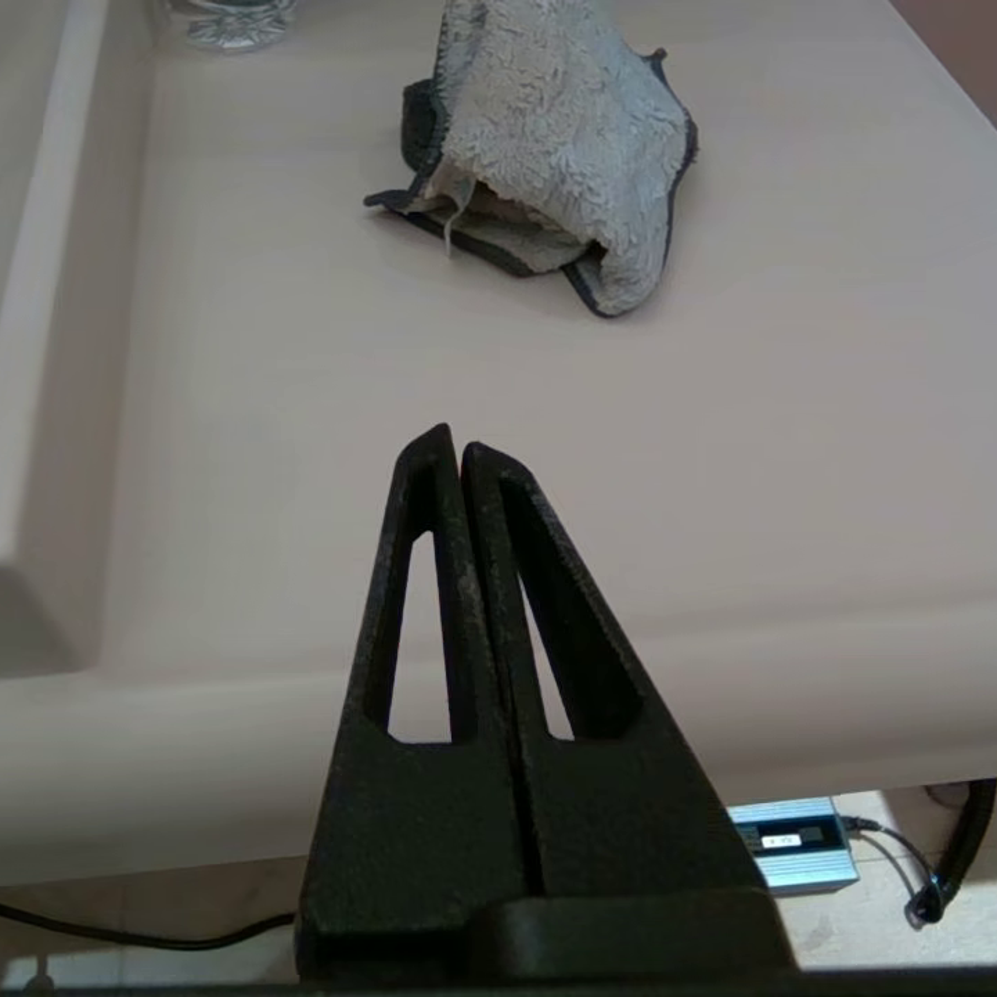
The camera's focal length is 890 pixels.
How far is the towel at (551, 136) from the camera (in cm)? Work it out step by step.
Actual size ≈ 9.5 cm
Edge pixels: (427, 79), (674, 193)
Size in the image = sqrt((674 - 427)^2 + (193 - 79)^2) = 272 px
Depth = focal length * actual size / size in the image = 890 * 9.5 / 272 = 31.1 cm
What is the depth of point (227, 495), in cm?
27.0
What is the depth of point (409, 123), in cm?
35.5
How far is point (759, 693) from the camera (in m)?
0.243
